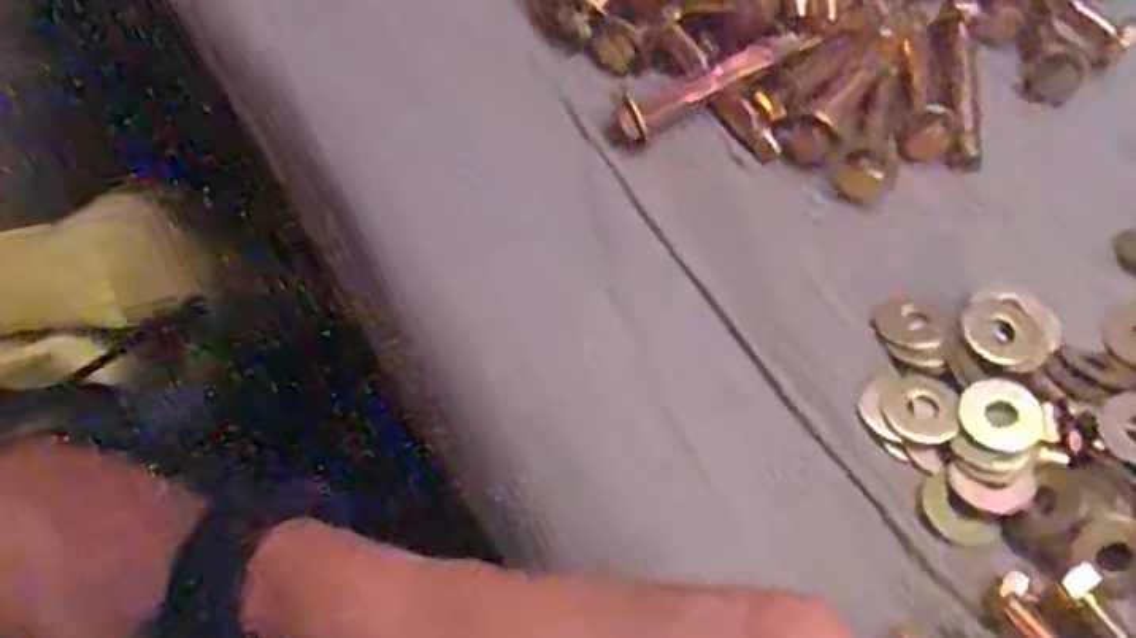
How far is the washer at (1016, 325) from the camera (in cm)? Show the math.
Endpoints: (960, 328), (1062, 328)
Physical span ≈ 2.9 cm
Span in pixels = 1062 - 960 = 102 px
Focal length ≈ 970 px
Depth = focal length * physical span / span in pixels = 970 * 2.9 / 102 = 27.6 cm
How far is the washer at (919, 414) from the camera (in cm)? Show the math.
Endpoints: (879, 407), (957, 407)
Physical span ≈ 2.1 cm
Span in pixels = 957 - 879 = 78 px
Depth = focal length * physical span / span in pixels = 970 * 2.1 / 78 = 26.1 cm
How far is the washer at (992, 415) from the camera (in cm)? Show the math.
Endpoints: (958, 415), (1044, 415)
Physical span ≈ 2.3 cm
Span in pixels = 1044 - 958 = 86 px
Depth = focal length * physical span / span in pixels = 970 * 2.3 / 86 = 25.9 cm
